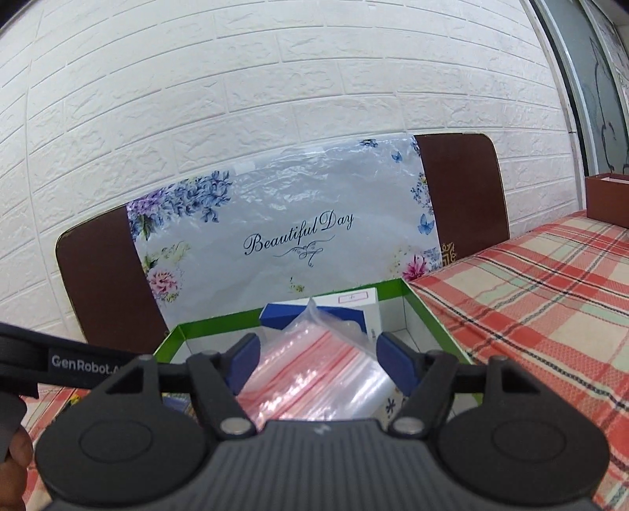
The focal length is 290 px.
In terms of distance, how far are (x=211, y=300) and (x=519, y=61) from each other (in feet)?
3.178

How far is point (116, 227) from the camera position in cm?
36.1

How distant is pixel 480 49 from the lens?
0.485 m

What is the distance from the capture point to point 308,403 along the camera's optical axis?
0.541 feet

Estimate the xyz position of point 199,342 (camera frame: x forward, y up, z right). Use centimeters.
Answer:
(33.3, -8.9, -15.0)

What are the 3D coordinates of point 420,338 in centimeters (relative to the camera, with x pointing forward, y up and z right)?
(27.5, -6.7, 10.0)

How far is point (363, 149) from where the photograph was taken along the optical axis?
43.5 cm

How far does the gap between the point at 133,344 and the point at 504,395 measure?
1.613 ft

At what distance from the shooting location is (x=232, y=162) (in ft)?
1.342

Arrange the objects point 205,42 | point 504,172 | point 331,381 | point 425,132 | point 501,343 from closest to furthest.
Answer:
point 331,381
point 501,343
point 205,42
point 425,132
point 504,172

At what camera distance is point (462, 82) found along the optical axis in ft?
1.596

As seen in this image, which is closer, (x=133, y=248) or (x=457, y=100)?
(x=133, y=248)

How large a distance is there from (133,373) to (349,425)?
66mm

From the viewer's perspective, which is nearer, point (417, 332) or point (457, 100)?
point (417, 332)

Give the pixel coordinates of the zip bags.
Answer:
(315, 377)

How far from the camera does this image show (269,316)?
286 millimetres

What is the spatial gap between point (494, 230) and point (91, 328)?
78.3 cm

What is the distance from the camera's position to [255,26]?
1.196 feet
